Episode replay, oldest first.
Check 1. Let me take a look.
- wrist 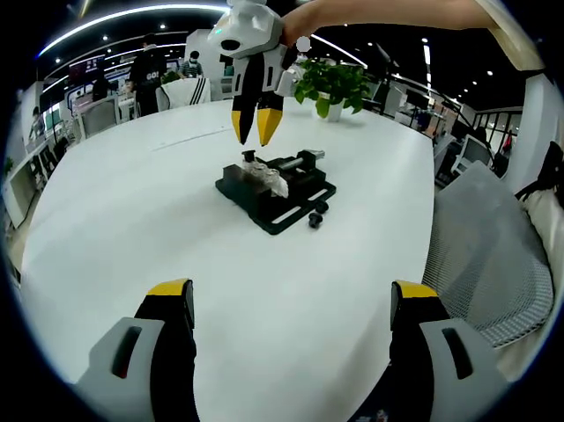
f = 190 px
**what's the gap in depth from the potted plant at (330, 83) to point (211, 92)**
about 32.0 centimetres

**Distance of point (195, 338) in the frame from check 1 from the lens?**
about 11.1 centimetres

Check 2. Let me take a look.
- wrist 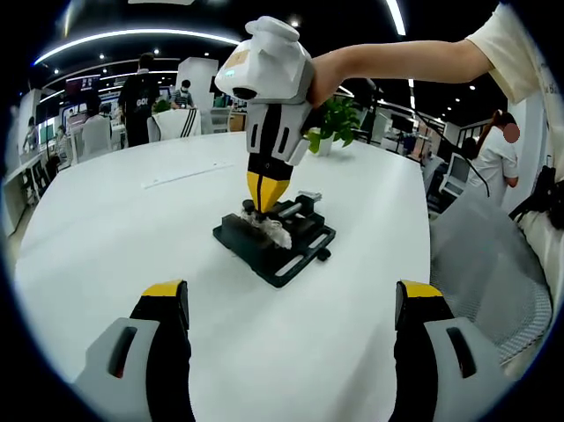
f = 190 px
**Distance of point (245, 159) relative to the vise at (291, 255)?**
about 47.0 centimetres

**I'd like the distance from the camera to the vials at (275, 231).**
about 21.9 centimetres

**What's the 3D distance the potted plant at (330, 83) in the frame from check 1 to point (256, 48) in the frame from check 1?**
about 62.4 centimetres

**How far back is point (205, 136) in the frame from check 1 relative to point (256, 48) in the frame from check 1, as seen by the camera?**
about 29.1 centimetres

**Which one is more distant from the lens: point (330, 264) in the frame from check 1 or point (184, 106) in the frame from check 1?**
point (184, 106) in the frame from check 1

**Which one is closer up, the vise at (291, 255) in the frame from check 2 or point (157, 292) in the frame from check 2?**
point (157, 292) in the frame from check 2

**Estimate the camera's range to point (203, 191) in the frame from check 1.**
about 26.4 centimetres

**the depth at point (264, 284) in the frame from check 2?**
about 20.2 centimetres

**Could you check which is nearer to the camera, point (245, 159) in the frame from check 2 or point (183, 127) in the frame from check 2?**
point (245, 159) in the frame from check 2

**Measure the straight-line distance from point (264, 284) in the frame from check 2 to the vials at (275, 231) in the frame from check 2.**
about 6.5 centimetres

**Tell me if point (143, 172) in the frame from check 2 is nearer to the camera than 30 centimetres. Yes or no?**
no

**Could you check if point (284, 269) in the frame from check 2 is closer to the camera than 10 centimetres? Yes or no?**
no

